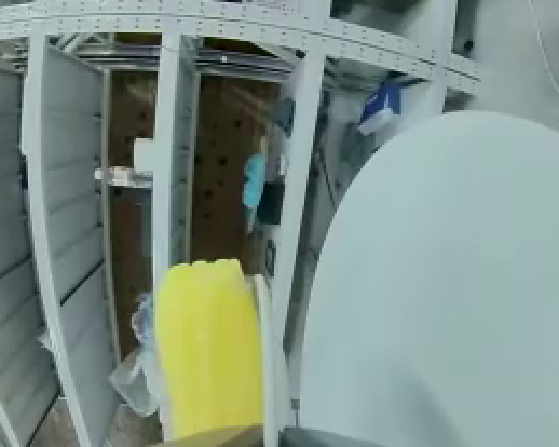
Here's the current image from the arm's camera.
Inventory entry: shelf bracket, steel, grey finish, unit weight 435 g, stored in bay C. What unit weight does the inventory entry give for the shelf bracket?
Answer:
The entry gives a unit weight of 435 g.
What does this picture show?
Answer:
It shows a bright yellow object in front of grey metal shelving, with a large smooth pale surface on the right.
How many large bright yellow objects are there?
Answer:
Just one.
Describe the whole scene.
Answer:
A wrist or gripper camera looks toward grey metal shelving with a few small things on it, including a white bottle-like item and a light blue object. A bright yellow object stands near the bottom centre, and a large, smooth, pale rounded surface fills much of the right side. Some clear crumpled plastic is visible at the lower left.
Tell me how far it is between point (240, 134) and the point @ (534, 303).
Answer:
It's about 1732 millimeters.
